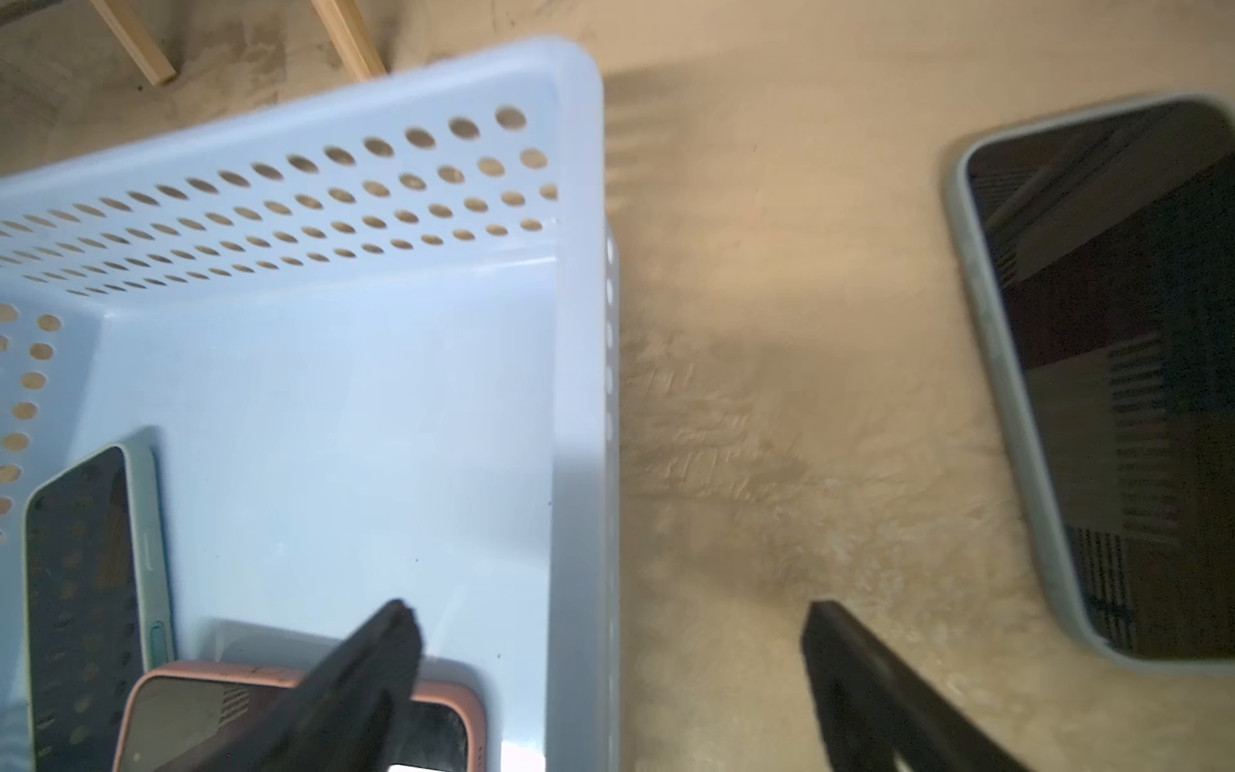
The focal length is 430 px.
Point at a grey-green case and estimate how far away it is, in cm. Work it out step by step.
Location: (1123, 374)
Edge pixels: (1088, 108), (1088, 643)
Size in pixels = 643 - 108 = 535 px
Actual size: about 15.3 cm
Distance = focal length * actual size / size in pixels = 430 * 15.3 / 535 = 12.3 cm
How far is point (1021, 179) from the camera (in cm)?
14.3
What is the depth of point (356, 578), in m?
0.182
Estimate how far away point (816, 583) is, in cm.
14.3
